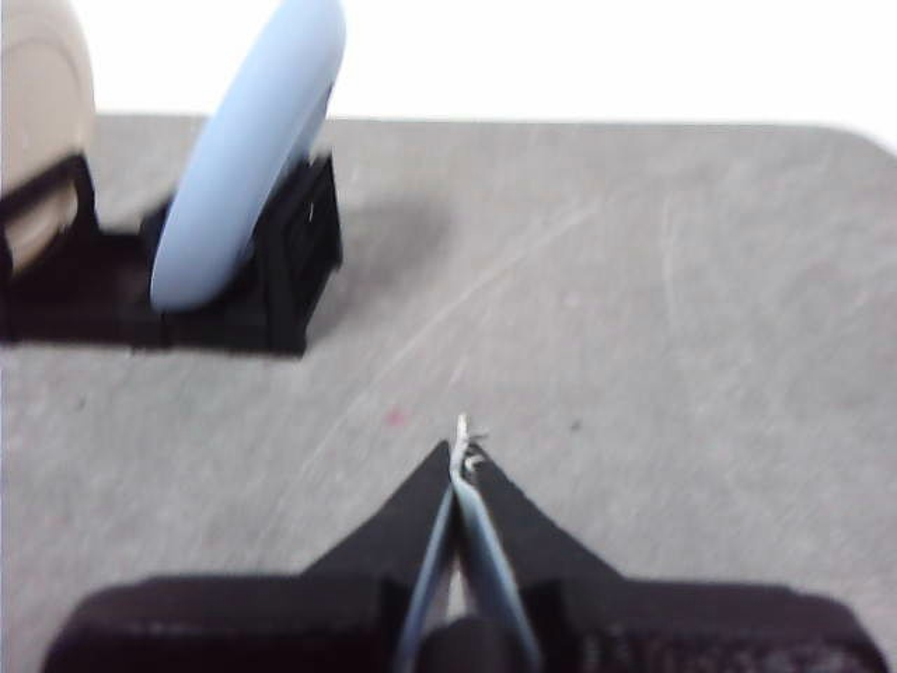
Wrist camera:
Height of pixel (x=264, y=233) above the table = 76 mm
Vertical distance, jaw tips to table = 117 mm
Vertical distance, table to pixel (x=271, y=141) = 124 mm
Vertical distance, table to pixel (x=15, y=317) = 17 mm
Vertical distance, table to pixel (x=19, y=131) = 108 mm
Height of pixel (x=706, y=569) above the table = 0 mm
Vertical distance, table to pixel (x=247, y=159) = 121 mm
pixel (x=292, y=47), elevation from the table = 159 mm
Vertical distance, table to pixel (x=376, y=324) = 0 mm
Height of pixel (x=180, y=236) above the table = 90 mm
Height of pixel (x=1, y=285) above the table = 31 mm
